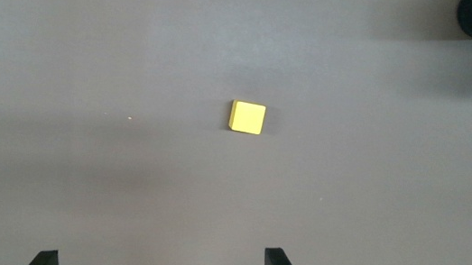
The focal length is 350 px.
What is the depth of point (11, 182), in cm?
66.6
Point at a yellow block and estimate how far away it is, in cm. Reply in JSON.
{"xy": [247, 117], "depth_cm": 60.1}
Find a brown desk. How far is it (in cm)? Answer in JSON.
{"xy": [76, 46], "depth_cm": 62.6}
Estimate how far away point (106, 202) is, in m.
0.670
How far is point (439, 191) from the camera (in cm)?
65.5
